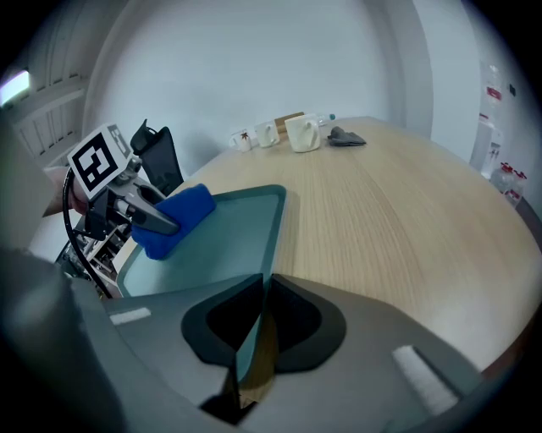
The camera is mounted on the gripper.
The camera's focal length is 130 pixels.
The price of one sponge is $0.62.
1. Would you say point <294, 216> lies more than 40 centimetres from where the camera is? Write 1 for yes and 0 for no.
0
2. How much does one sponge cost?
One sponge costs $0.62.
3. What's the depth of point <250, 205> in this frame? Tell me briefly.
19.6 centimetres, roughly.
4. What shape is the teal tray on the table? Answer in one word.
Rectangular
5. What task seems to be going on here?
A gripper seems to be moving a soft item at the tray on the table.
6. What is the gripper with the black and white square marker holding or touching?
Something soft and blue
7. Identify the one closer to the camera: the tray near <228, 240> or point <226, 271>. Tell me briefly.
Point <226, 271>.
